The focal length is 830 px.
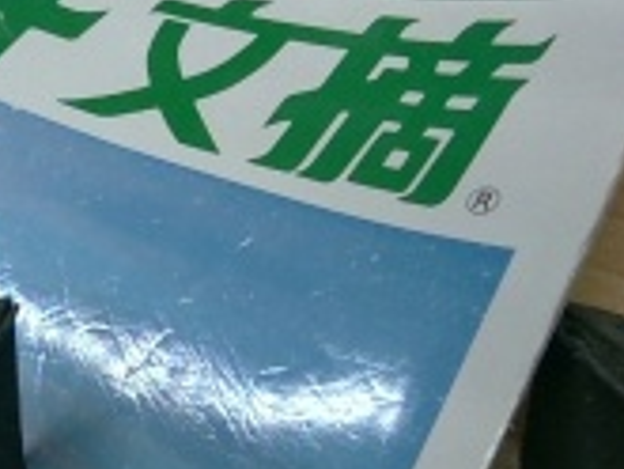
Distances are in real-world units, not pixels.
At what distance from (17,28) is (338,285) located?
3.15 inches

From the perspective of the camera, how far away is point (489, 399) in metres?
0.08

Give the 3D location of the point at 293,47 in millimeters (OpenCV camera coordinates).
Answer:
(-3, -25, 113)

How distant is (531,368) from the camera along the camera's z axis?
8.3cm

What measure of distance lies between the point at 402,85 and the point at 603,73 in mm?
22

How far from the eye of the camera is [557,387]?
8.5 cm

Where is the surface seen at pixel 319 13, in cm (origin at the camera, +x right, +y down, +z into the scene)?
(0.1, -3.0, 11.6)

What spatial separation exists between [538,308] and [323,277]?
22 millimetres

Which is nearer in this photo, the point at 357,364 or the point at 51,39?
the point at 357,364

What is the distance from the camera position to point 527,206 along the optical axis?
0.297 ft

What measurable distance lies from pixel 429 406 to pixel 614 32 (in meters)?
0.05

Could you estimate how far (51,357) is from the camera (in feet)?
0.30

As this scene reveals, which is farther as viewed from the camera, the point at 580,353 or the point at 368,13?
the point at 368,13

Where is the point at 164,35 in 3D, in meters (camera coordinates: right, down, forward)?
(-0.022, -0.030, 0.124)

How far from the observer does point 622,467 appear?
0.248ft

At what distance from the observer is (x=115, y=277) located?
9.7cm

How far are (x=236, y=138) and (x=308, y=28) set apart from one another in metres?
0.02

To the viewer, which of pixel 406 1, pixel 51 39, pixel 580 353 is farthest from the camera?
pixel 51 39

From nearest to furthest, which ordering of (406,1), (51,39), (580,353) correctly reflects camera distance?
1. (580,353)
2. (406,1)
3. (51,39)

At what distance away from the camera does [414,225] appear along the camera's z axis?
93 millimetres

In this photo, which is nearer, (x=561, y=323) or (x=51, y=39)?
(x=561, y=323)

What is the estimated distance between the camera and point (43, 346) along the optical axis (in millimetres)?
94
